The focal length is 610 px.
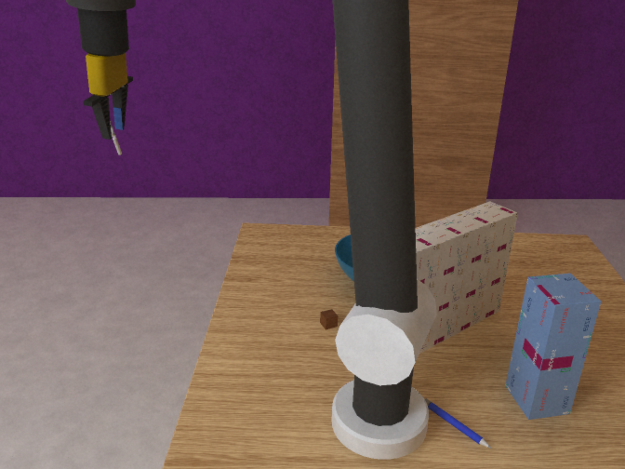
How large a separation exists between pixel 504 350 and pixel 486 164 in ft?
5.306

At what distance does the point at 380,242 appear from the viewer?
696 millimetres

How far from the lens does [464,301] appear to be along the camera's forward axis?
1033mm

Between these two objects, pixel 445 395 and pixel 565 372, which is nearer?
pixel 565 372

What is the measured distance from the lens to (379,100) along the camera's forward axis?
0.630m

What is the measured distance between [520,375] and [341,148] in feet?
5.644

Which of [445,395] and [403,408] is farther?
[445,395]

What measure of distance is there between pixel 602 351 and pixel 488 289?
0.700 ft

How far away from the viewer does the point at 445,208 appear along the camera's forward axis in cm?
260.8

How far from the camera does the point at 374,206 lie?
680mm

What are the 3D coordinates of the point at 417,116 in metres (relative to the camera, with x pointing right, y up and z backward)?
(0.420, 0.472, -2.431)

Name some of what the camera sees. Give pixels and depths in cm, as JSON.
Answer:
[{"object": "cube", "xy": [328, 319], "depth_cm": 105.8}, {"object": "pen", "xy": [457, 423], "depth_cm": 85.3}, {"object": "box", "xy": [551, 344], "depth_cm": 81.4}]

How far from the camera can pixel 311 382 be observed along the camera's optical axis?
0.941 meters

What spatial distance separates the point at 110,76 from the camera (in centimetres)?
77.9

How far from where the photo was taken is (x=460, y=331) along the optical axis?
3.492ft

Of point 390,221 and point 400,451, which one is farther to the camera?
point 400,451

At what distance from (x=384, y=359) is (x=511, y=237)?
1.405ft

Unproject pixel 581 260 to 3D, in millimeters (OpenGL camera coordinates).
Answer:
(588, -56, -1309)
